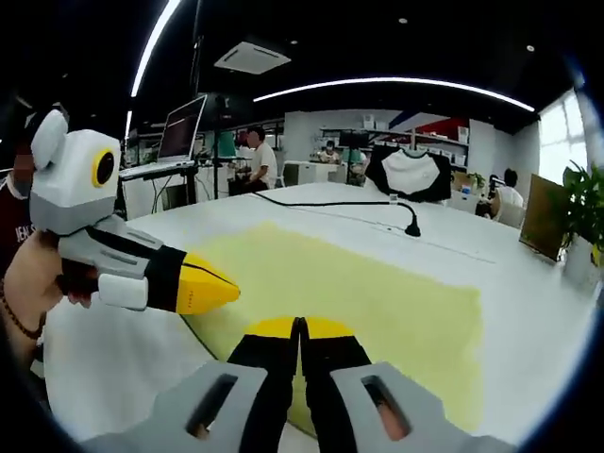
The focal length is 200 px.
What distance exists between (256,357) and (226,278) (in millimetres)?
85

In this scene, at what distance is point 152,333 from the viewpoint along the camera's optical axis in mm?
117

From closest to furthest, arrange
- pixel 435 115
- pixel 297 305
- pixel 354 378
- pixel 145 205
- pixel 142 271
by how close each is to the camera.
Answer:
1. pixel 354 378
2. pixel 142 271
3. pixel 297 305
4. pixel 145 205
5. pixel 435 115

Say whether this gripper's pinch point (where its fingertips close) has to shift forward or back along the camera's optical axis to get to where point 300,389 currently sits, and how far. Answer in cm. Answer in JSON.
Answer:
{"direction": "back", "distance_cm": 3.2}

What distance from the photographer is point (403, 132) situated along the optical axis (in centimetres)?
417.4

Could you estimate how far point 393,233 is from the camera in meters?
0.381

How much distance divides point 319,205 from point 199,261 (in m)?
0.392

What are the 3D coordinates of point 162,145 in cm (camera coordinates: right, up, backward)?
(-61.7, 35.8, -68.4)

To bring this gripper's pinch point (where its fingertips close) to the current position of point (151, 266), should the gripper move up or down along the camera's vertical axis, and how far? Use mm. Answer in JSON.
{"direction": "up", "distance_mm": 31}

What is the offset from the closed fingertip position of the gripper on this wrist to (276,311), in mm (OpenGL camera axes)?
(-33, -24, -42)

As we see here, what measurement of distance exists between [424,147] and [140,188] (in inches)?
210.16

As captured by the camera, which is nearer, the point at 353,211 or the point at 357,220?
the point at 357,220

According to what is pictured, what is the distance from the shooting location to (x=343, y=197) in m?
0.701

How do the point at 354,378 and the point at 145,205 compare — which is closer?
the point at 354,378

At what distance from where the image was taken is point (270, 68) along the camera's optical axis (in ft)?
8.612

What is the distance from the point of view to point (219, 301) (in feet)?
0.390

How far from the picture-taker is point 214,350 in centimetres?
11.8

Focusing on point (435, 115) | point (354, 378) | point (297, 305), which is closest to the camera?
point (354, 378)

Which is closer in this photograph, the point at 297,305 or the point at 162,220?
the point at 297,305

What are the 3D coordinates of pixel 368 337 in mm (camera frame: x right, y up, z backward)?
(57, -93, -140)

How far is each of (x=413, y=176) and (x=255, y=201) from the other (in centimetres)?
80.3

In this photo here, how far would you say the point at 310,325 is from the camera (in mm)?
93

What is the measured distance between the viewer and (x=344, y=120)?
5.184 metres

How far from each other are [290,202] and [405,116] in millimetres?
5357

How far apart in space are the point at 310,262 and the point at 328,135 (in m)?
6.099

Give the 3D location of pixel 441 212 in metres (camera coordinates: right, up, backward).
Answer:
(0.539, 0.049, -0.622)

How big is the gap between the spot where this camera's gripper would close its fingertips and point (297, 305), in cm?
5.8
